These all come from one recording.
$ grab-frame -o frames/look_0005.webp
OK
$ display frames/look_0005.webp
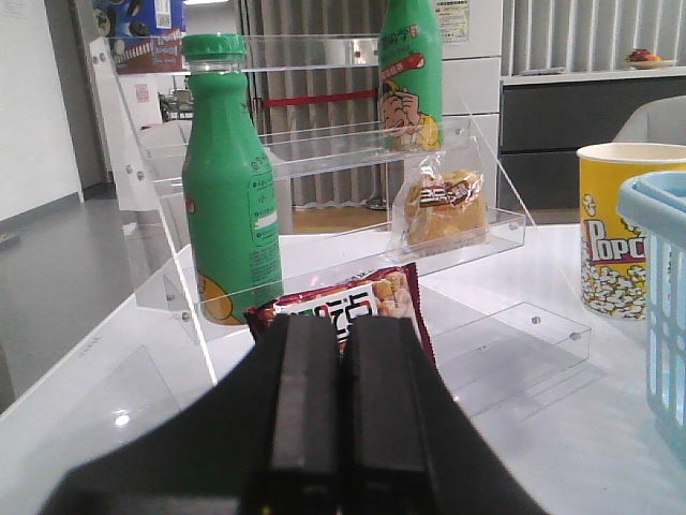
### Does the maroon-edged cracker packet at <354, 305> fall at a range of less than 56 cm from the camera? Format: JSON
{"value": true}

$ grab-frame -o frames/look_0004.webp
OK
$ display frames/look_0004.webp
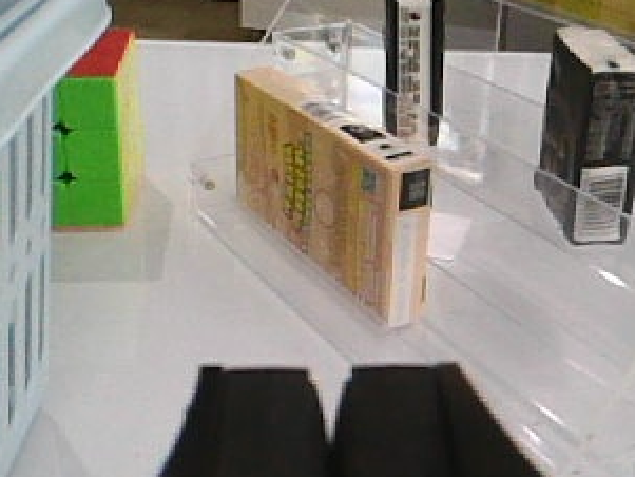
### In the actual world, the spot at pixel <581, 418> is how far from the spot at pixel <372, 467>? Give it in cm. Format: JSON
{"value_cm": 36.5}

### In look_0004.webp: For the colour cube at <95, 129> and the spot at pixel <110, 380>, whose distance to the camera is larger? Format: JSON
{"value": "colour cube at <95, 129>"}

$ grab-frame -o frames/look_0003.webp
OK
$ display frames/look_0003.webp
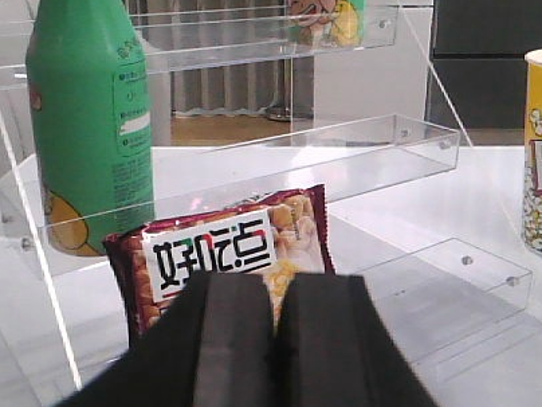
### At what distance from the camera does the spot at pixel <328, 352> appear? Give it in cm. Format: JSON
{"value_cm": 9.1}

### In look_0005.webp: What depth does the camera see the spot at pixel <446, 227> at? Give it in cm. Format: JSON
{"value_cm": 47.9}

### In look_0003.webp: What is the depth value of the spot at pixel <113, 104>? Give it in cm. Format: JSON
{"value_cm": 35.8}

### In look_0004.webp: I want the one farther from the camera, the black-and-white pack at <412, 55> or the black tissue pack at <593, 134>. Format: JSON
{"value": "black-and-white pack"}

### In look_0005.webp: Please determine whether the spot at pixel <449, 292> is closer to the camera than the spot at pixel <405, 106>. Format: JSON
{"value": false}

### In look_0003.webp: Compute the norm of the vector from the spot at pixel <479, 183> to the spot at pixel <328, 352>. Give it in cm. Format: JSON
{"value_cm": 74.3}

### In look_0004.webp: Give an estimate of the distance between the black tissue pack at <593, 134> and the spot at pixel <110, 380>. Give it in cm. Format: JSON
{"value_cm": 22.9}

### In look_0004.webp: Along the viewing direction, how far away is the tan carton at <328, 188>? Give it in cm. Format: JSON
{"value_cm": 50.4}

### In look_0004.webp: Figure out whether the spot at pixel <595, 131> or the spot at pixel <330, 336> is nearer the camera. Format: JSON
{"value": "spot at pixel <595, 131>"}

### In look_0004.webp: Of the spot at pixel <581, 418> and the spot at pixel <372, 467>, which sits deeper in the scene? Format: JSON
{"value": "spot at pixel <581, 418>"}

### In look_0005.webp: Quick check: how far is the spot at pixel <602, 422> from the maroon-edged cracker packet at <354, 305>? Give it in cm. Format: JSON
{"value_cm": 22.0}

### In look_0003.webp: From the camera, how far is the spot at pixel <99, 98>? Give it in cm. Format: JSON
{"value_cm": 35.4}

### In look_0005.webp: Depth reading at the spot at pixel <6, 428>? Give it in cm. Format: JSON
{"value_cm": 45.0}

